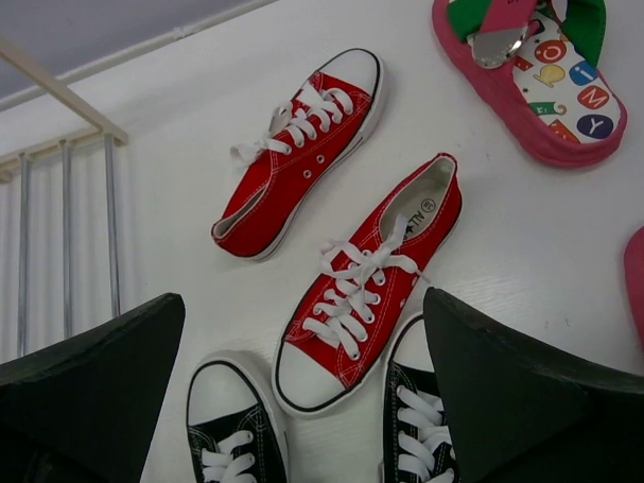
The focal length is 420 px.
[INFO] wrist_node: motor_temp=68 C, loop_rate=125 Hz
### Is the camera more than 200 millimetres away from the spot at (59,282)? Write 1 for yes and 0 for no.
1

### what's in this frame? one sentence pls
Red and black canvas sneakers and a colourful patterned slipper or sandal lie on a white surface, with a barred rack at the left and dark gripper fingers at the bottom.

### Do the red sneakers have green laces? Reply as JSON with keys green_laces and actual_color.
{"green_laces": false, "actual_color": "white"}

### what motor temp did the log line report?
The log line reports a motor temp of 68 C.

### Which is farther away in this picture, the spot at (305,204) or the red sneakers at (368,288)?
the spot at (305,204)

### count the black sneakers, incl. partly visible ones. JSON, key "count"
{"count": 2}

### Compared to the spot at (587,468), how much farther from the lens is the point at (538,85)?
roughly 308 millimetres

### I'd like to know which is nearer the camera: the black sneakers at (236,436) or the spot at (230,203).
the black sneakers at (236,436)

